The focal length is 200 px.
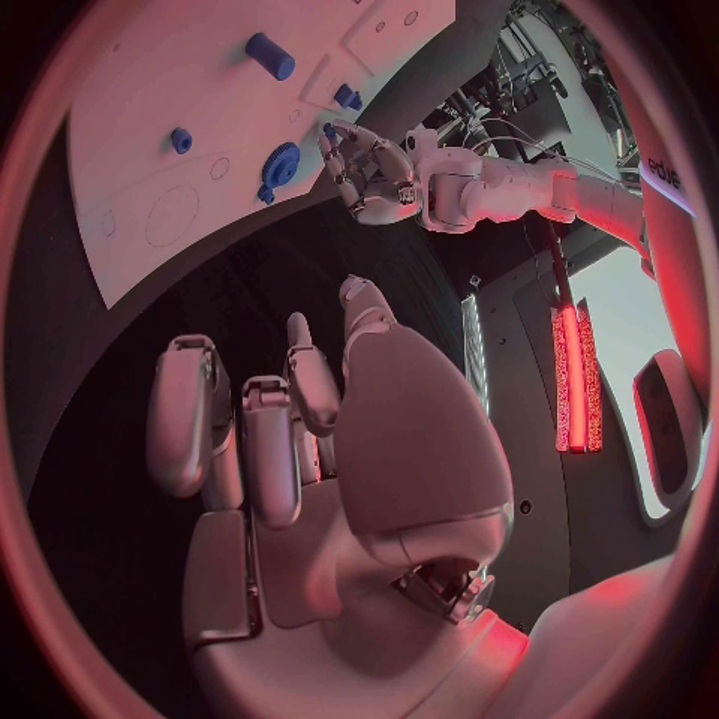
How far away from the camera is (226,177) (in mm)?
164

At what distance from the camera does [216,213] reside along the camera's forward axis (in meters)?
0.195

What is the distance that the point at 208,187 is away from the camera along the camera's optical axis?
15.3cm

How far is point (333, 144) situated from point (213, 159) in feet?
0.538

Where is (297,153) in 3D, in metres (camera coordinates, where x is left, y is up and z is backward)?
(0.078, 0.227, -0.218)

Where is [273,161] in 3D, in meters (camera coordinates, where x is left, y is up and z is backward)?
(0.102, 0.200, -0.197)

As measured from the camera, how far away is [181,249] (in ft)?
0.601

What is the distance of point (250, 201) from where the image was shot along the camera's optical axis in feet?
0.785

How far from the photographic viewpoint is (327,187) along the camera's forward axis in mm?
465

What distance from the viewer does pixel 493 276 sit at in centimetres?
258.0

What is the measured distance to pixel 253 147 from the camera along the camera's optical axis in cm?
16.0

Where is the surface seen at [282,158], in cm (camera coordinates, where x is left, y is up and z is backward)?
(9.2, 20.8, -20.2)

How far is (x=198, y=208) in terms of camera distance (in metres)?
0.162
